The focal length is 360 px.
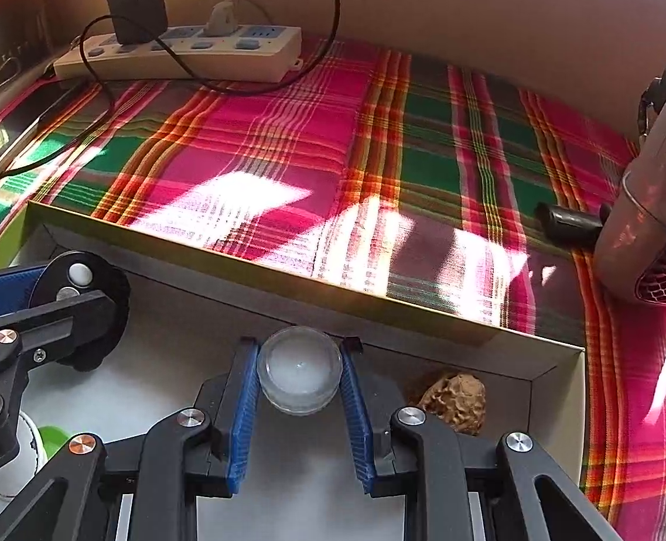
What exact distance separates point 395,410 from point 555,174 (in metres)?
0.226

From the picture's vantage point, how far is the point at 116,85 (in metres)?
0.249

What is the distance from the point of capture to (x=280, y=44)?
24.0cm

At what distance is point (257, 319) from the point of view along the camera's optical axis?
138 millimetres

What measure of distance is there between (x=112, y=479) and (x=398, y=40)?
38.7cm

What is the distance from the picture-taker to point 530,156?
0.753 feet

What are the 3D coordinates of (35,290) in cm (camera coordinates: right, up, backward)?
(-11.3, -0.9, -10.3)

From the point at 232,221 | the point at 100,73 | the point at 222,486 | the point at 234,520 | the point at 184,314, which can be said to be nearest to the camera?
the point at 222,486

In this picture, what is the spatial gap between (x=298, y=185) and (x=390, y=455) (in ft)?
0.473

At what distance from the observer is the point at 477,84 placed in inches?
11.27

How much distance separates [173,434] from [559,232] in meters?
0.212

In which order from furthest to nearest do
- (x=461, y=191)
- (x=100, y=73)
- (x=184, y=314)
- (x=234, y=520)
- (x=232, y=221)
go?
(x=100, y=73) > (x=461, y=191) > (x=232, y=221) > (x=184, y=314) > (x=234, y=520)

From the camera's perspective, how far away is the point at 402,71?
28.0 cm

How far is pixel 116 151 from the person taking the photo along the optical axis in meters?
0.193

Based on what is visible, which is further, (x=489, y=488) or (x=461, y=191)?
(x=461, y=191)

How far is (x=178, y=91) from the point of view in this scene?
0.238 m

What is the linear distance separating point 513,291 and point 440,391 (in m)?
0.081

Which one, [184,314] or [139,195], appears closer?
[184,314]

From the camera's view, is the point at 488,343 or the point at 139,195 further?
the point at 139,195

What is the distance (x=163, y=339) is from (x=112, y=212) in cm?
8.5

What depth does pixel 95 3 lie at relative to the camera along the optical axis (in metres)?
0.293

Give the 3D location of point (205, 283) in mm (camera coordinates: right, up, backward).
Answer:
(-48, -5, -131)

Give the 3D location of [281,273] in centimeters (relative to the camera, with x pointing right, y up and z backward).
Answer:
(-1.6, -0.1, -11.3)
